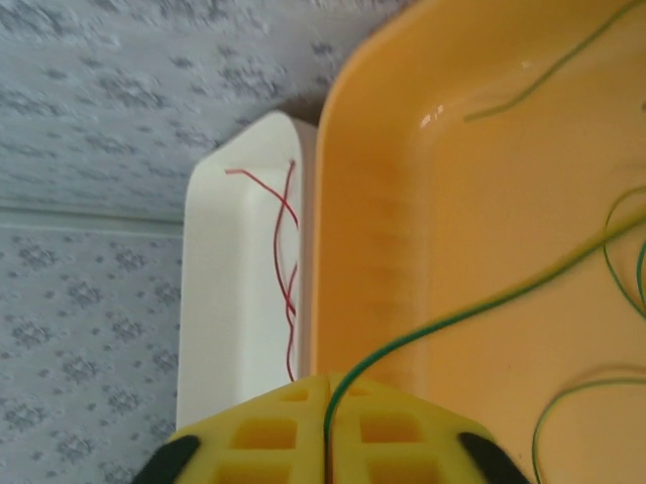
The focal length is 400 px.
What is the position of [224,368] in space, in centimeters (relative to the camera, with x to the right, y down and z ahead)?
(-11.6, 14.7, 45.9)

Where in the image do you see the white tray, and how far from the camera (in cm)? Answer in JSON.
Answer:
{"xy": [217, 303], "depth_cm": 45.8}

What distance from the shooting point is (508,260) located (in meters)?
0.204

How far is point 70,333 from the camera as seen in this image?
0.606m

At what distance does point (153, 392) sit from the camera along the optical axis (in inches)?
26.16

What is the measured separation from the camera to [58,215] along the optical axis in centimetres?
59.8

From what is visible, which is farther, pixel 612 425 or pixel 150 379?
pixel 150 379

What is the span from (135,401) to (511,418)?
2.067 feet

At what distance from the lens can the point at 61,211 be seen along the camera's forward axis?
0.596m

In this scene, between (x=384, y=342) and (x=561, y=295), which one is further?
(x=384, y=342)

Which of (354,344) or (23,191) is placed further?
(23,191)

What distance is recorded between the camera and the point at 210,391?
450mm

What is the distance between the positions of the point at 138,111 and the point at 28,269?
1.435 ft

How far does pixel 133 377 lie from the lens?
0.649 meters

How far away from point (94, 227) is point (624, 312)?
2.250ft

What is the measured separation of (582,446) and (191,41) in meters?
0.281

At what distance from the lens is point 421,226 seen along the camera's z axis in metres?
0.248

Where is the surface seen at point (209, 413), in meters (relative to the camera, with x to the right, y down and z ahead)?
(-0.131, 0.196, 0.447)

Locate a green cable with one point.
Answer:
(454, 318)
